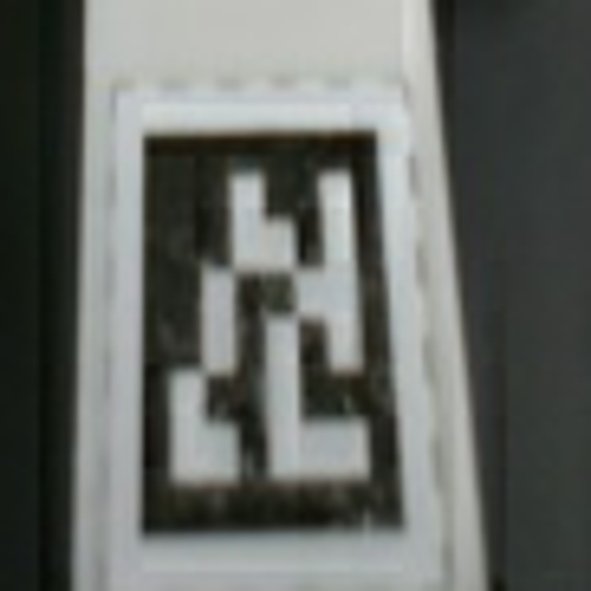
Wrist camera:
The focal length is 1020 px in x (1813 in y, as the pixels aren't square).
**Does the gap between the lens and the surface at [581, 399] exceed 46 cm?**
no

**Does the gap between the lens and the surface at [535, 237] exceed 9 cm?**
yes

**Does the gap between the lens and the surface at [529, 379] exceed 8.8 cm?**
yes

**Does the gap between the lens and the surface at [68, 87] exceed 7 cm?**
yes

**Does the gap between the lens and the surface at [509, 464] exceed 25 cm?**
no

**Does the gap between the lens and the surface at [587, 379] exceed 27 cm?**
no

